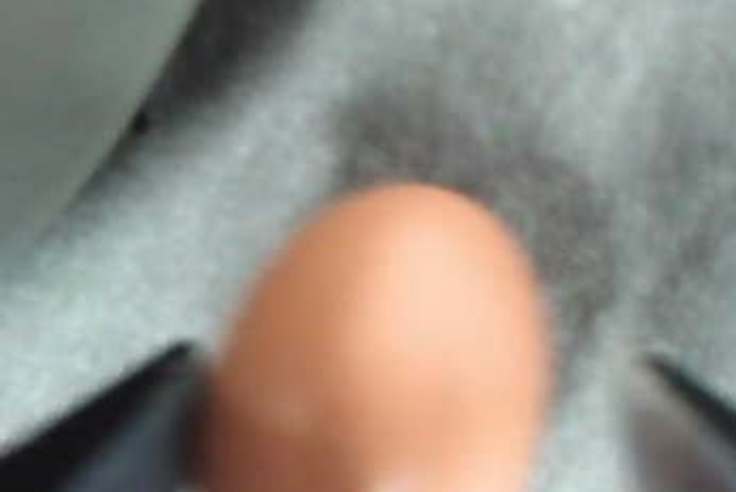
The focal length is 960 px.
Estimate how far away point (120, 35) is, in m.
0.107
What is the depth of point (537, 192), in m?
0.144
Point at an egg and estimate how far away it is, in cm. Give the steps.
Position in the image: (377, 395)
Edge pixels: (214, 372), (533, 455)
Size in the image = sqrt((533 - 214)^2 + (455 - 372)^2) = 330 px
Actual size: about 4.1 cm
Depth = focal length * actual size / size in the image = 960 * 4.1 / 330 = 11.9 cm
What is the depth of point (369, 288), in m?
0.114
